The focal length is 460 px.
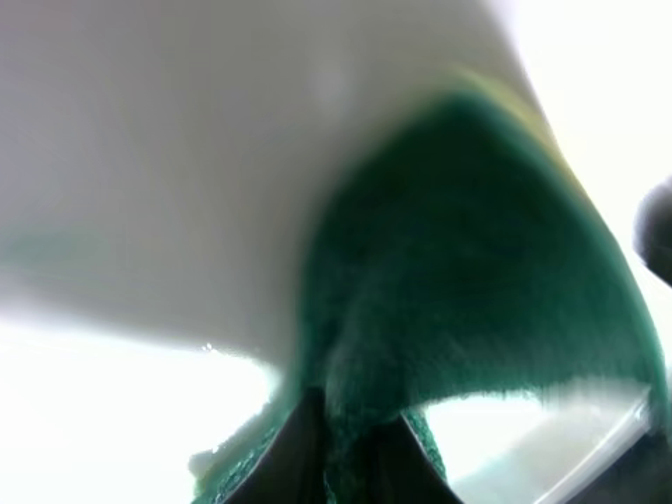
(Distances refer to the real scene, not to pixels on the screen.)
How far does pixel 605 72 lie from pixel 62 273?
0.381ft

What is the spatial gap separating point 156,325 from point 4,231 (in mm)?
32

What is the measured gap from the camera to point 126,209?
83mm

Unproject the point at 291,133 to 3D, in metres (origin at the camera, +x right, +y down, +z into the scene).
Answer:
(-0.009, -0.025, 0.095)

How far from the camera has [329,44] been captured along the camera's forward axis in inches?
3.46

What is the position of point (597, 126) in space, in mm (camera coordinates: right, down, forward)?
(59, -28, 100)

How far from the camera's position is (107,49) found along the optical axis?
7.1 cm

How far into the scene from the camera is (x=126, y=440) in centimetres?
10.6

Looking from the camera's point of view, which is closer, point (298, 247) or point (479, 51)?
point (479, 51)

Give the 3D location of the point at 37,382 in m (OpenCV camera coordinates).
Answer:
(-0.062, 0.027, 0.094)

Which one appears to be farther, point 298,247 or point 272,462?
point 298,247

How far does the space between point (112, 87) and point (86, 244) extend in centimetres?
2.9

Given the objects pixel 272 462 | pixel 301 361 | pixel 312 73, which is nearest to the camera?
pixel 272 462

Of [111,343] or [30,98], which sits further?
[111,343]

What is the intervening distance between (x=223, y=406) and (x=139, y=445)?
0.022 m

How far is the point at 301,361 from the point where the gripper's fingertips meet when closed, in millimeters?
19

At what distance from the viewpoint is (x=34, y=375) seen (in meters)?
0.093

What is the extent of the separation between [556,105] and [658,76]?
0.025 meters

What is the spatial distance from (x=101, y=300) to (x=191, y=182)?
0.030 metres

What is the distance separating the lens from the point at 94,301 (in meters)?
0.089

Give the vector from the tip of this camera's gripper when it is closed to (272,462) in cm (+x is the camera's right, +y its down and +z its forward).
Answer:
(-1.0, -0.4, -3.2)

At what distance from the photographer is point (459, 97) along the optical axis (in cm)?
10.0

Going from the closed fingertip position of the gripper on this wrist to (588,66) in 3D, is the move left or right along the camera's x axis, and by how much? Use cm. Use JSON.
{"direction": "right", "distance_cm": 5.2}

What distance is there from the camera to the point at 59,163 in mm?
76

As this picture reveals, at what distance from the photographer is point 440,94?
0.323 ft

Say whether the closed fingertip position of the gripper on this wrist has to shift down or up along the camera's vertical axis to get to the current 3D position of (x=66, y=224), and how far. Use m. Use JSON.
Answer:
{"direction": "up", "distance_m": 0.039}

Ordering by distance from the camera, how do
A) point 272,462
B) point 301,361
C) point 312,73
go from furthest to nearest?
point 301,361 → point 312,73 → point 272,462
